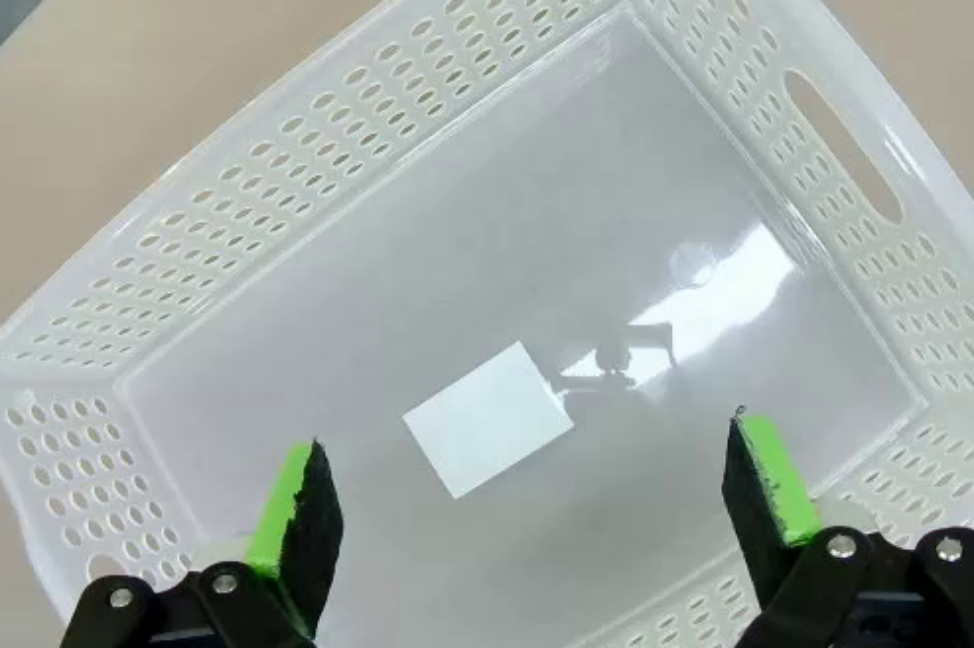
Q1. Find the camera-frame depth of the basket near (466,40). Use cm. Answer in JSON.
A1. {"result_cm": 22.1}

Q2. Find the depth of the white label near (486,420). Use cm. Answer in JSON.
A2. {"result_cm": 24.3}

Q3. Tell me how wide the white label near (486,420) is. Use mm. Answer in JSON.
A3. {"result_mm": 35}

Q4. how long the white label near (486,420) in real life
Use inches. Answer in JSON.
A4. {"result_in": 2.0}

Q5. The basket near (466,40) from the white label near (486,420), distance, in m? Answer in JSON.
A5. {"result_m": 0.129}

